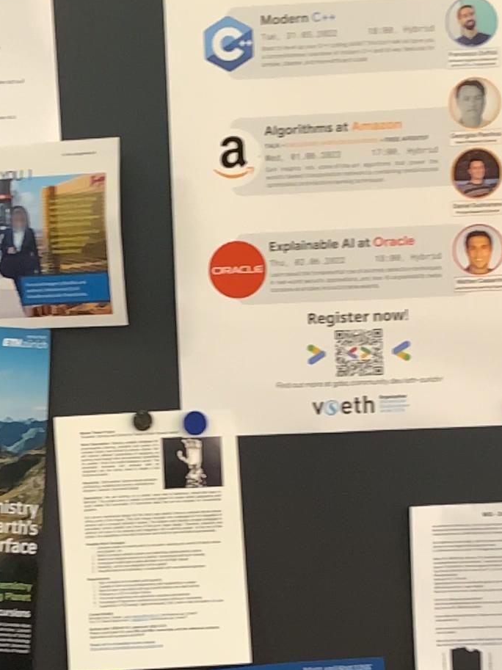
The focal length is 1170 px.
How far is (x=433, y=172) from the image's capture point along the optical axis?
1.35 meters

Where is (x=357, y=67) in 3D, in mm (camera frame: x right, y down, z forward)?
(120, -305, 1358)

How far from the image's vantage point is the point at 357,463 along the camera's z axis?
4.44ft

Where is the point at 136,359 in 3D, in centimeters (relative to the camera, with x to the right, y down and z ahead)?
(-13, 3, 135)

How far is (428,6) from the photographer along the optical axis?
136 cm

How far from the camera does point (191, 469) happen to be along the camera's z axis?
134 cm

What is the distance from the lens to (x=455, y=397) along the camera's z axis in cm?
135

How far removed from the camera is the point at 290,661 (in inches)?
52.8

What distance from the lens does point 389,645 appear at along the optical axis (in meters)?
1.35

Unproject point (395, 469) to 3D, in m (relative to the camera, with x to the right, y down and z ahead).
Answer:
(0.17, 0.16, 1.35)

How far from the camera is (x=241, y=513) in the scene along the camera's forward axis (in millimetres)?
1346

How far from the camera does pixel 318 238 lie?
1350 mm
